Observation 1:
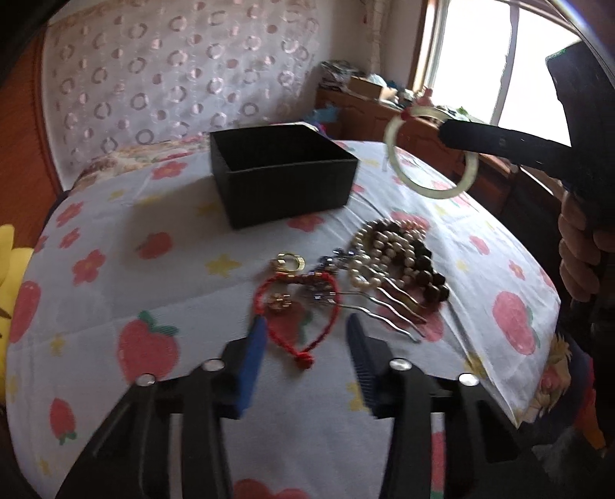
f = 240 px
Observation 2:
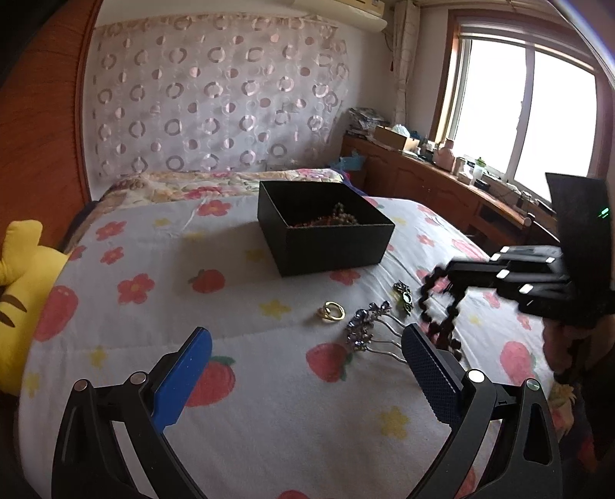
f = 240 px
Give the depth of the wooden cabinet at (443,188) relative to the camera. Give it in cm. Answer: about 128.7 cm
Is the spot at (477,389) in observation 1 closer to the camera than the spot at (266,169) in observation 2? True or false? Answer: true
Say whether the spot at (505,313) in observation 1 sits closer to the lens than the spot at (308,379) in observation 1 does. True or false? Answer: false
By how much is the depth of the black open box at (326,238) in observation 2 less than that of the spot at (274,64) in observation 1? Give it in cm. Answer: 124.4 cm
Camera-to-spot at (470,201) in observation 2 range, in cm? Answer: about 112.0 cm
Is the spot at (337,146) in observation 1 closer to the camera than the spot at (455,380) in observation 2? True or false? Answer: false
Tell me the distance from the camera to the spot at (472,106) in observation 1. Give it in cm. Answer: about 115.6 cm
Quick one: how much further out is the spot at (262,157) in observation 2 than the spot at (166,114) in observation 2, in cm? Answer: about 59.6 cm
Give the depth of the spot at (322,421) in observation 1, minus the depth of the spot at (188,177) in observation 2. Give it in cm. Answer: -104.3 cm
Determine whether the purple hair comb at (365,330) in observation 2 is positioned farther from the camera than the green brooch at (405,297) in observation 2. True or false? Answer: false
